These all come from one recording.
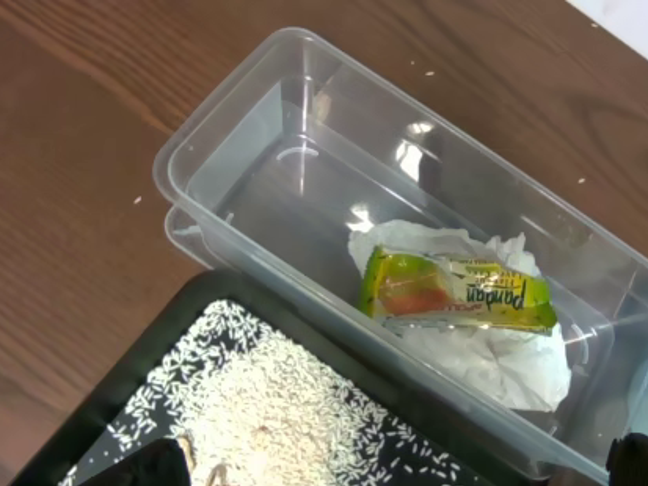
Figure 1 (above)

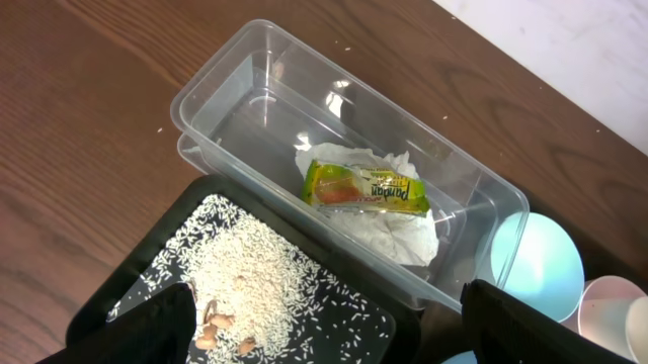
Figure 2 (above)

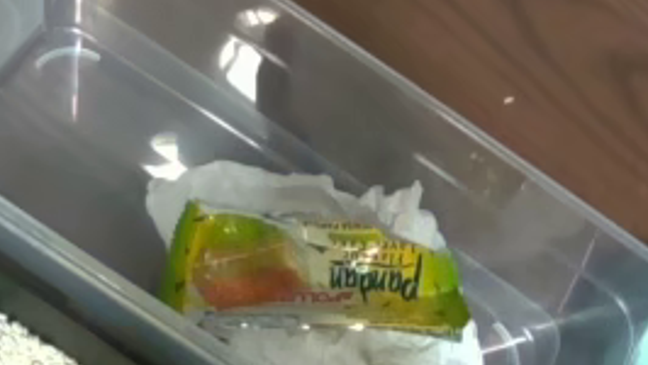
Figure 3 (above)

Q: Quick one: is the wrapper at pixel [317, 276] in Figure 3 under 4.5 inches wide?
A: Yes.
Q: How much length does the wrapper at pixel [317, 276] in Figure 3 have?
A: 5.1 inches.
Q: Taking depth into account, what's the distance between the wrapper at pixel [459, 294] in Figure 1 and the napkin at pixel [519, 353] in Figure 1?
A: 2.4 inches.
